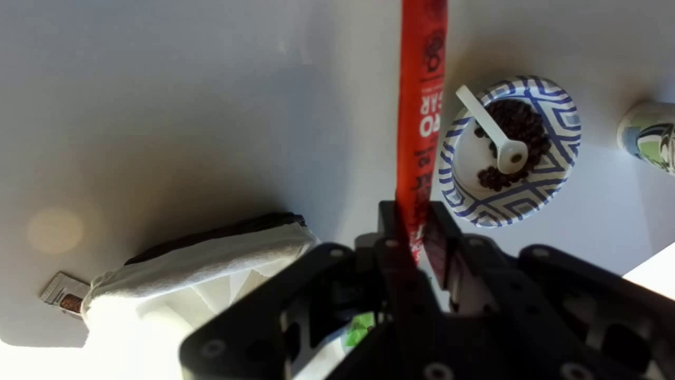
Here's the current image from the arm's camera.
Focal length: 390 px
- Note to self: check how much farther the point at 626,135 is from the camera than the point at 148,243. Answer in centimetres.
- The gap is 6.1 cm.
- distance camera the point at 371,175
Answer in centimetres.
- It's roughly 38.4 cm from the lens.
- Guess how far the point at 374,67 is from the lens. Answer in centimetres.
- The point at 374,67 sits about 34.3 cm away.
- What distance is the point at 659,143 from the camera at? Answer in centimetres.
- The camera is 38.6 cm from the point at 659,143.
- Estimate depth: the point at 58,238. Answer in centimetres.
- Approximately 34.0 cm.
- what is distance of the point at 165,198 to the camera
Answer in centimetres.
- 34.7 cm.
